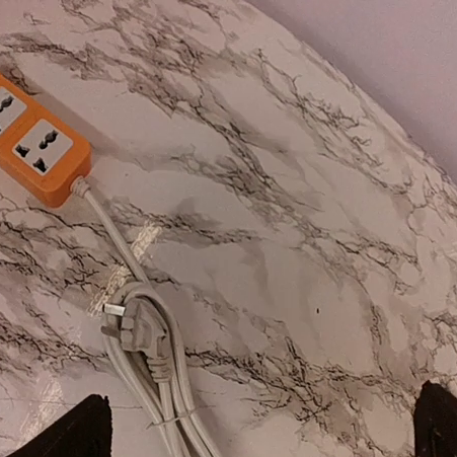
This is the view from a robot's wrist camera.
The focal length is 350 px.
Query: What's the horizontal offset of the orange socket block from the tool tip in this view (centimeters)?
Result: 15.3 centimetres left
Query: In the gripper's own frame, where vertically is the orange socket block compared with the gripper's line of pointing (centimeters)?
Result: 5.8 centimetres up
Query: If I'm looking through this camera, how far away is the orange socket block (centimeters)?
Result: 20.1 centimetres
